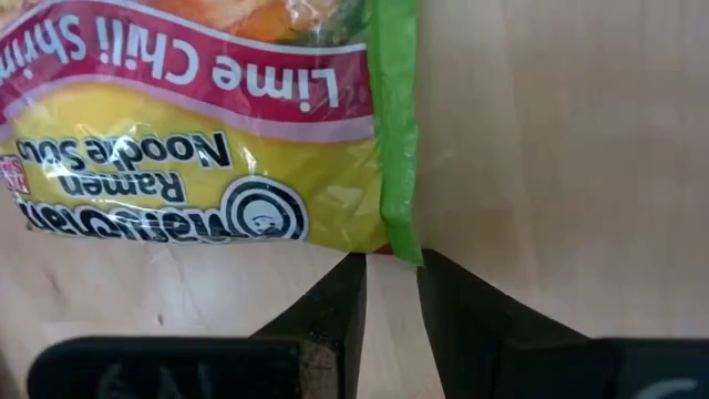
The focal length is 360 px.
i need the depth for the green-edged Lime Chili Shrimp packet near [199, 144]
3.5 in
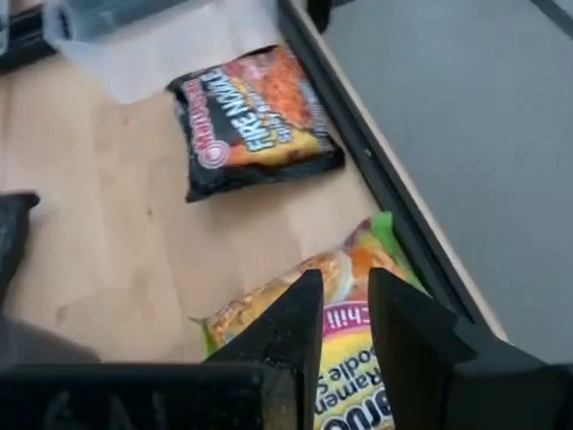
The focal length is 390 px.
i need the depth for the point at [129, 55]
16.6 in
